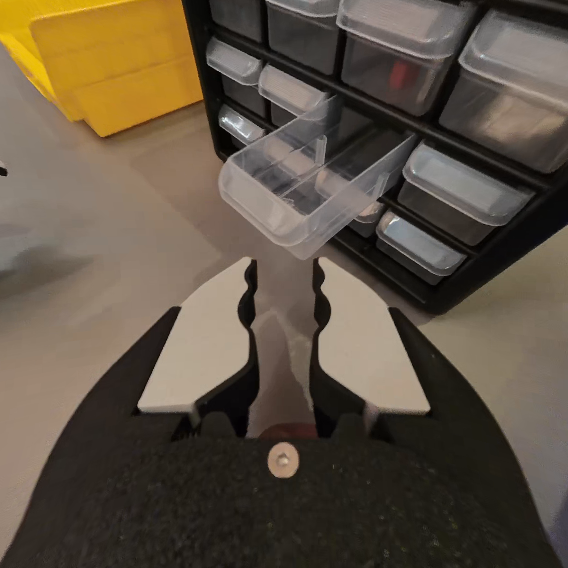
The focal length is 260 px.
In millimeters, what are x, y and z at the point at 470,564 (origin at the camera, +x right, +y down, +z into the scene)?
(27, 41, 38)

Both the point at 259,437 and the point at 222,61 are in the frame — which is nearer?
the point at 259,437

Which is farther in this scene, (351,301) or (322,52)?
(322,52)

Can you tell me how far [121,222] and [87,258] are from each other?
44 millimetres

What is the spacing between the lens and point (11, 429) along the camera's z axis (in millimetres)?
156

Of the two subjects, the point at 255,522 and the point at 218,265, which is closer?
the point at 255,522

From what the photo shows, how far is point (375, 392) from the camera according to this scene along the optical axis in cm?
6.5

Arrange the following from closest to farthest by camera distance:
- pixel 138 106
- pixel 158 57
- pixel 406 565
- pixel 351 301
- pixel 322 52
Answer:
pixel 406 565 → pixel 351 301 → pixel 322 52 → pixel 158 57 → pixel 138 106

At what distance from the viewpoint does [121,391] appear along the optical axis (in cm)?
6.6

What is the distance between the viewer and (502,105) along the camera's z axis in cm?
10.2

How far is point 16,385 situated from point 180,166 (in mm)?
229

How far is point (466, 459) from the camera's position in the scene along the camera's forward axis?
2.08 inches

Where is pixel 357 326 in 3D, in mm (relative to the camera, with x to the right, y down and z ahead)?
(24, 14, 85)

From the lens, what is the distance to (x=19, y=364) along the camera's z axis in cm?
17.5

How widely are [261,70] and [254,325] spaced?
0.589 ft

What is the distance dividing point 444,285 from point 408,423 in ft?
0.43

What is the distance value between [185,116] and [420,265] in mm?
334

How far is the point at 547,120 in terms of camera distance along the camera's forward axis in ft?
0.31

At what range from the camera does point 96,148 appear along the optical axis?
293mm

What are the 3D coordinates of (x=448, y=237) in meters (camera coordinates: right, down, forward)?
(0.098, -0.027, 0.152)

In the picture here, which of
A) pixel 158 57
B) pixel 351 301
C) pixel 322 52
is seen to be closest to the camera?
pixel 351 301

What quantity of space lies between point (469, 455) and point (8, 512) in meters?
0.22

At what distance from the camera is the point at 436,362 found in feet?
0.24
